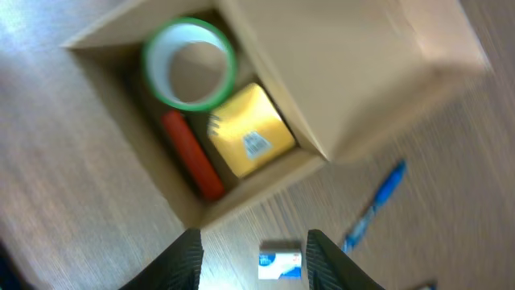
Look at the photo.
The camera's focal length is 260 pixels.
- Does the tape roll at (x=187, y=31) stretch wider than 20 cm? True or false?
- false
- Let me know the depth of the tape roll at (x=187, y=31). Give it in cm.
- It's 27.2 cm away.
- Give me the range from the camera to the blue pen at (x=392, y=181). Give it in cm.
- 31.0 cm or so.
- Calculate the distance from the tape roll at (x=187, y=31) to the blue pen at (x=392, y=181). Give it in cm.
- Close to 28.8 cm.
